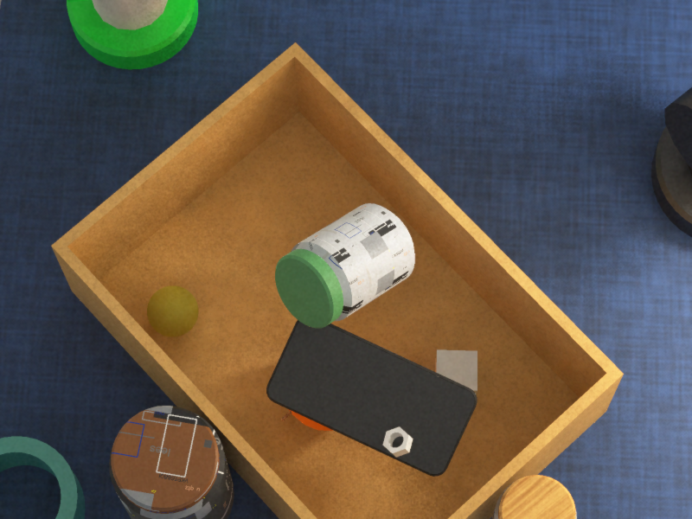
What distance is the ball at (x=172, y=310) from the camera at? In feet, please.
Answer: 5.5
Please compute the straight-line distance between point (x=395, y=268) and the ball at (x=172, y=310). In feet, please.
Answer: 0.7
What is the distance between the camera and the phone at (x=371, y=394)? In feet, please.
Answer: 5.3
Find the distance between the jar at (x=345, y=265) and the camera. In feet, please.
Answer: 5.1
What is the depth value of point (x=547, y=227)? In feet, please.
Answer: 5.7
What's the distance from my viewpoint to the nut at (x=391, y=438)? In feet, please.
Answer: 5.2
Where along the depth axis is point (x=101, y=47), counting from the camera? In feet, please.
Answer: 5.8
